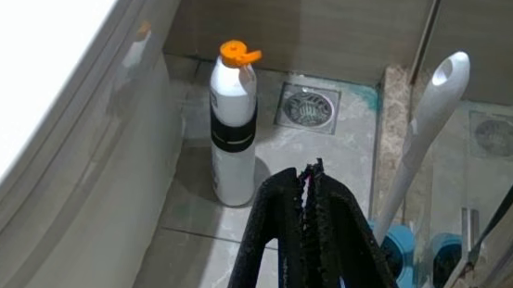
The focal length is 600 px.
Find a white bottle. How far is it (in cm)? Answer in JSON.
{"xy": [234, 78], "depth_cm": 70.5}
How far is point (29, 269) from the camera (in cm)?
44.5
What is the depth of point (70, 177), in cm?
45.9
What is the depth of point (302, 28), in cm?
97.7
